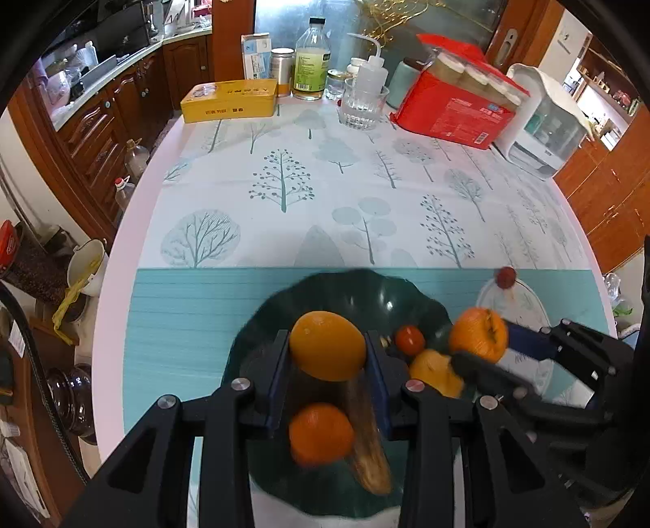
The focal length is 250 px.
what is distance between the spot at (512, 357) and the spot at (429, 291)
[A] 16.1 centimeters [B] 8.9 centimeters
A
Tell me if the spot at (429, 291) is nearer to the camera than 57 centimeters.
[A] No [B] Yes
B
Which is farther out, the spot at (264, 324) or the spot at (401, 150)?
[A] the spot at (401, 150) [B] the spot at (264, 324)
A
Who's closer to the camera, the spot at (339, 179) or the spot at (250, 300)?
[A] the spot at (250, 300) [B] the spot at (339, 179)
A
Would the spot at (512, 357) be more than 50 centimeters from the camera in this shot?
[A] Yes [B] No
B
Please give distance of the spot at (339, 179) from the spot at (250, 300).
[A] 20.8 centimeters [B] 10.7 centimeters
A
How far does the spot at (518, 248) sit from the spot at (401, 150)?
[A] 9.1 centimeters [B] 15.9 centimeters [C] 5.2 centimeters [D] 27.7 centimeters
D
